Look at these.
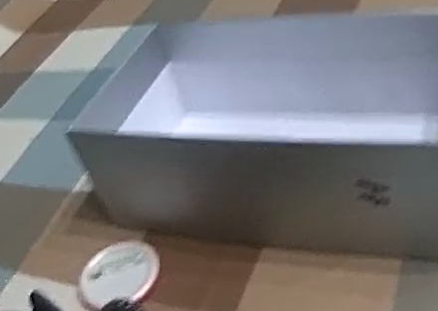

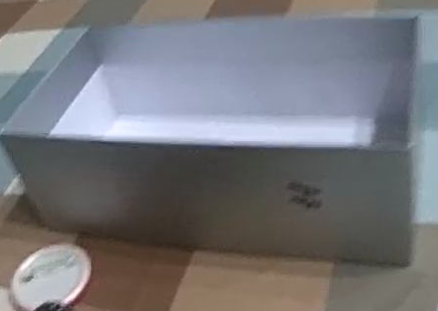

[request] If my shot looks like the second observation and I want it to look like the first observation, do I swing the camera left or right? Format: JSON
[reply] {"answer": "left"}
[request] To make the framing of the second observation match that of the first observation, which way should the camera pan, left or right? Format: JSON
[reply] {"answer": "left"}
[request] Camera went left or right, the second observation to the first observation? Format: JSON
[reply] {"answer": "left"}
